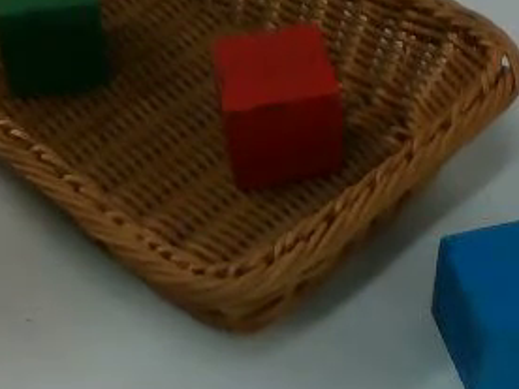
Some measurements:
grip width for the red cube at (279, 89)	5.0 cm
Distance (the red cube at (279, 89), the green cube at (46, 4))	12.3 cm
